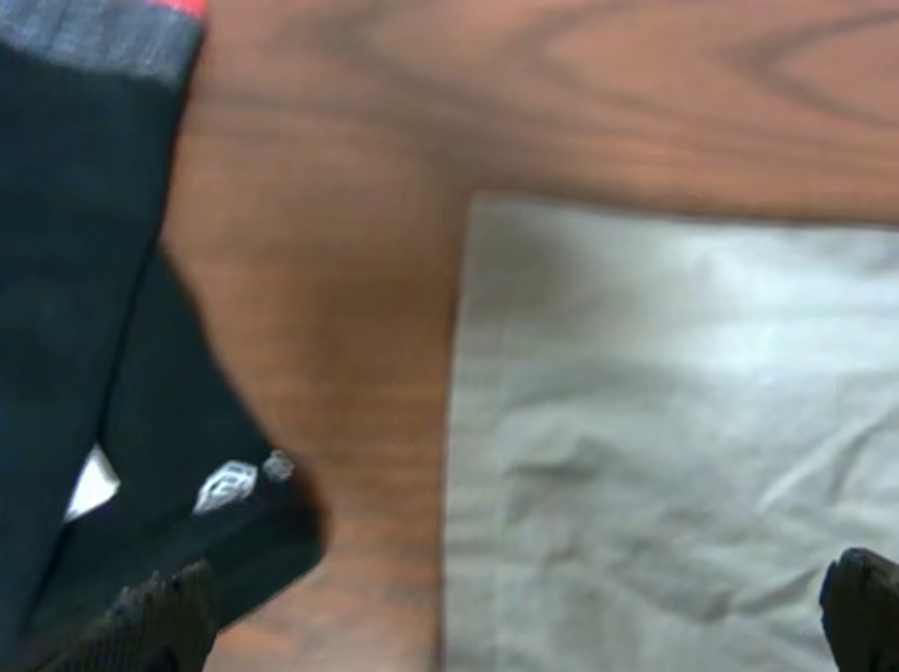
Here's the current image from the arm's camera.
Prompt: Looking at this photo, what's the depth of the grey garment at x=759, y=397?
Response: 26.6 cm.

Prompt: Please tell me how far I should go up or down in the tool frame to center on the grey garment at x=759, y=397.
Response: 6.0 cm down.

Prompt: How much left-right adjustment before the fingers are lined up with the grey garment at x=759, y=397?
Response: 9.8 cm to the right.

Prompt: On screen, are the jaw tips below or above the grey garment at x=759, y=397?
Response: Below.

